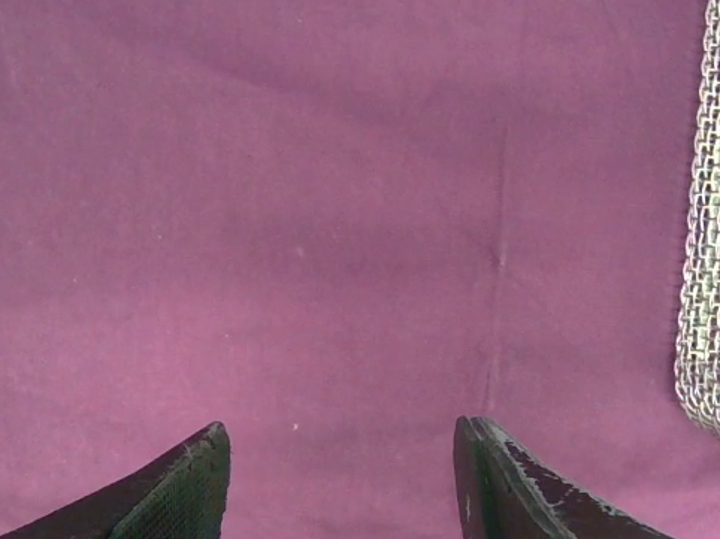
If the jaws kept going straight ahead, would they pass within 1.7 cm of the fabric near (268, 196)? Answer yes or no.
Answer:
no
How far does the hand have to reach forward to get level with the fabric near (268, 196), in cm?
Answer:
about 9.9 cm
